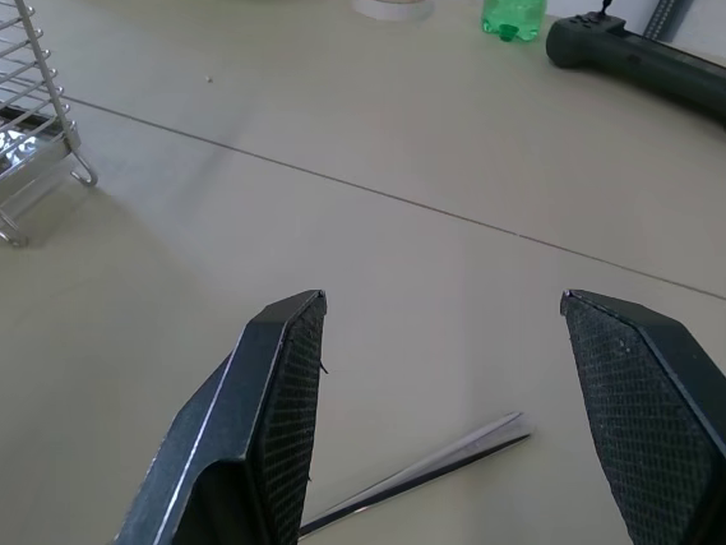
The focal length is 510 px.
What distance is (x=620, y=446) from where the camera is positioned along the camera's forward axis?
75 millimetres

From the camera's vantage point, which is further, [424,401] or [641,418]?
[424,401]

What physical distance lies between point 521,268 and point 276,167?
0.529 feet

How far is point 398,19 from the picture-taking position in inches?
21.38

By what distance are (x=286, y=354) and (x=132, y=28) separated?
477 millimetres

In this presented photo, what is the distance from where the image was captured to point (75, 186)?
287 mm

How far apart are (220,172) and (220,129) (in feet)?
0.159

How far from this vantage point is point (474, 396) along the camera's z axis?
215mm

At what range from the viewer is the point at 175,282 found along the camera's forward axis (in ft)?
0.809

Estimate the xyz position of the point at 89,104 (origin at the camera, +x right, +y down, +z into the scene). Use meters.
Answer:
(-0.187, -0.116, 0.346)

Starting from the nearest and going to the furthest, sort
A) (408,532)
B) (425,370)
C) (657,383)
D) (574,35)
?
(657,383)
(408,532)
(425,370)
(574,35)

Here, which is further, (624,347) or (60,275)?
(60,275)

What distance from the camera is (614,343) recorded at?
0.262 feet

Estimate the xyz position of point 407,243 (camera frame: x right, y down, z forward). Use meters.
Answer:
(0.025, -0.016, 0.283)

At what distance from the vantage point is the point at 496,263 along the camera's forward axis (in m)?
0.279

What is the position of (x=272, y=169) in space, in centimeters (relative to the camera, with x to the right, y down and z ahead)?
(-5.7, -6.5, 31.8)

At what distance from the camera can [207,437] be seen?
6.1 cm

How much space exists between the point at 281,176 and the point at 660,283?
0.233 meters

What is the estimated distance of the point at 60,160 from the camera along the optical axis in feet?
0.933

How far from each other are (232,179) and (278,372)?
258 mm

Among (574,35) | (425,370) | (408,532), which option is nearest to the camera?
(408,532)

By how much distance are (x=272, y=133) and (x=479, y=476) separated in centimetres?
25.6

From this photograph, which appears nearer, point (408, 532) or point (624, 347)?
point (624, 347)
